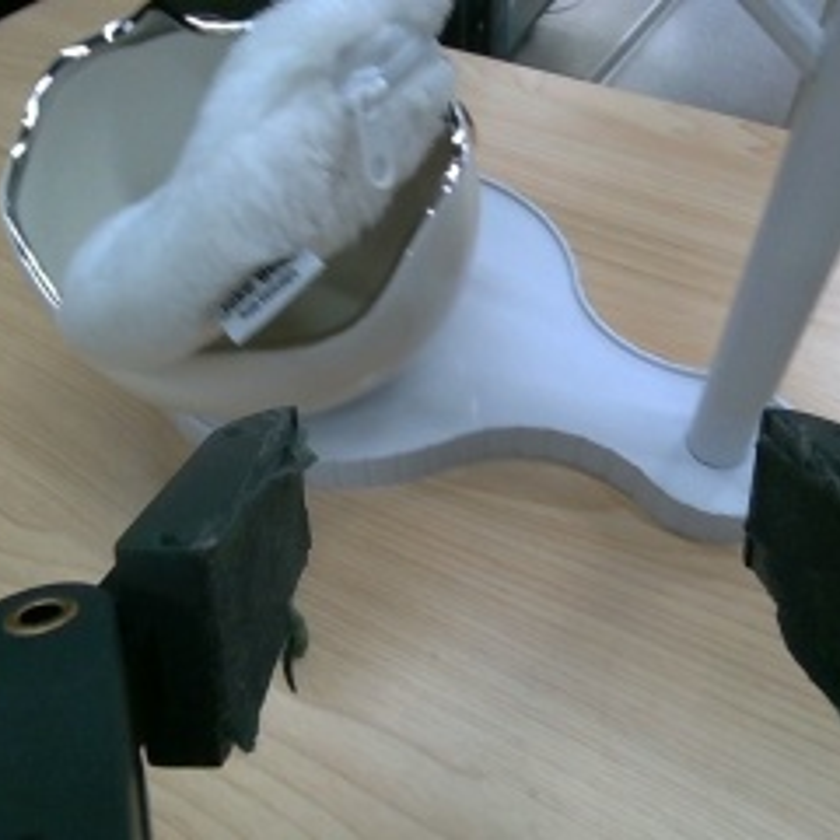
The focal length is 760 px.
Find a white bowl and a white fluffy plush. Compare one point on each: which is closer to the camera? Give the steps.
White bowl: at (120, 89), depth ≈ 23.9 cm
White fluffy plush: at (271, 194), depth ≈ 15.0 cm
Comparison: 15.0 < 23.9
Closer: white fluffy plush
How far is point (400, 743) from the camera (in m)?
0.200
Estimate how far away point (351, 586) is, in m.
0.229
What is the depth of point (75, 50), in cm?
22.2
